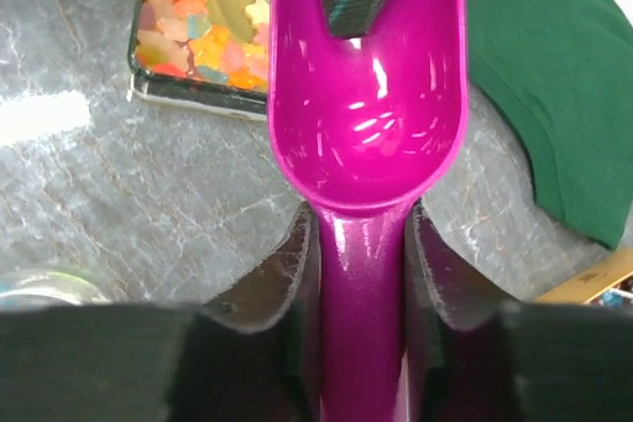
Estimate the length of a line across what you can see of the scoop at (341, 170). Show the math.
Physical size ≈ 4.5 cm
Opposite edges: (283, 170), (444, 170)
Apparent size = 444 - 283 = 161 px
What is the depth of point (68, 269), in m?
0.28
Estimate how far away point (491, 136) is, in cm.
44.7
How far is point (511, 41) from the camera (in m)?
0.45
